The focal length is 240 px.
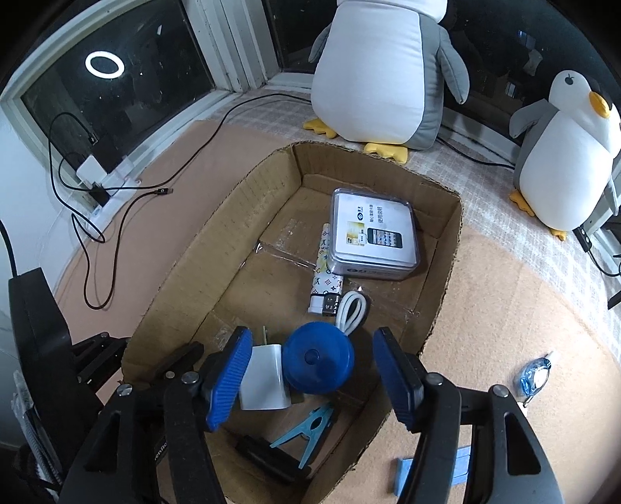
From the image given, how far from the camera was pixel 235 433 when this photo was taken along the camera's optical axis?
0.15 meters

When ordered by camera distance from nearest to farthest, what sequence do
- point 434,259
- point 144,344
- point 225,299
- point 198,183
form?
1. point 144,344
2. point 434,259
3. point 225,299
4. point 198,183

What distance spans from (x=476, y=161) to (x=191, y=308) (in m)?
0.39

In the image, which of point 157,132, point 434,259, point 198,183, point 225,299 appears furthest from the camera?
point 157,132

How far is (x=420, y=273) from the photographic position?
0.19m

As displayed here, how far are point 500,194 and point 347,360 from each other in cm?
27.7

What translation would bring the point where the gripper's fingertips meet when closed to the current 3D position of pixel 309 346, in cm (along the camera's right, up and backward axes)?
(-0.3, -1.5, -2.4)

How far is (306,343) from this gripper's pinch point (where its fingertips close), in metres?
0.03

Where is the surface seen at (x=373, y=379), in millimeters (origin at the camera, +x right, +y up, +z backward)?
(47, -83, -163)

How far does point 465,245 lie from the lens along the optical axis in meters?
0.20

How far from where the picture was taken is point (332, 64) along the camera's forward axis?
0.670 ft

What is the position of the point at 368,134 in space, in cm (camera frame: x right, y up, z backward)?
(6.9, 16.4, -25.3)

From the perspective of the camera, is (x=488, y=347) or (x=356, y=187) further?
(x=356, y=187)

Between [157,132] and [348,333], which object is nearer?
[348,333]

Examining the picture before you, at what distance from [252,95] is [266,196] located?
376 mm

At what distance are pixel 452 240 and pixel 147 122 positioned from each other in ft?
1.85

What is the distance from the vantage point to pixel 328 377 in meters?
0.14

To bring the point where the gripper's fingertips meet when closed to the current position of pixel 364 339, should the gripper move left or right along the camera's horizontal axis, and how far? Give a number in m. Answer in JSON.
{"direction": "right", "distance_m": 0.040}

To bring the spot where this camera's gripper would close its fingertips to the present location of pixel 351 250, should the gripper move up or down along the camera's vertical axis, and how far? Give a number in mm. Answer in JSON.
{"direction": "up", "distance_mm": 50}

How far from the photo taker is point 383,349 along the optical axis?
9.9 centimetres

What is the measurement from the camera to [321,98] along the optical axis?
0.813ft

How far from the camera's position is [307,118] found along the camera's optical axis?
1.078 ft

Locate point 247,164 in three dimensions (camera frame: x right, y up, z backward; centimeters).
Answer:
(-8.7, 14.0, -29.1)

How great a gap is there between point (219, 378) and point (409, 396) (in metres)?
0.07

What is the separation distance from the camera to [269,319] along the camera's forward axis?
0.642 ft

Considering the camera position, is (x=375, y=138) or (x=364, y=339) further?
(x=375, y=138)

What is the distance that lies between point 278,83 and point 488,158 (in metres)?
0.43
